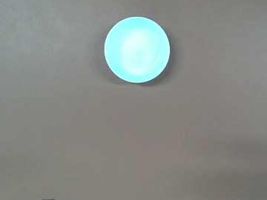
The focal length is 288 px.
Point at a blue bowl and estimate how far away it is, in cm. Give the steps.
Position in the image: (138, 49)
Opposite edges: (113, 26), (160, 72)
Size in the image = sqrt((160 - 113)^2 + (72 - 26)^2) = 66 px
Actual size ≈ 12.5 cm
Depth = focal length * actual size / size in the image = 288 * 12.5 / 66 = 54.5 cm
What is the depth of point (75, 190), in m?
0.600
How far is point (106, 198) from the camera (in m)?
0.604
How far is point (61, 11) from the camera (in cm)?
55.9
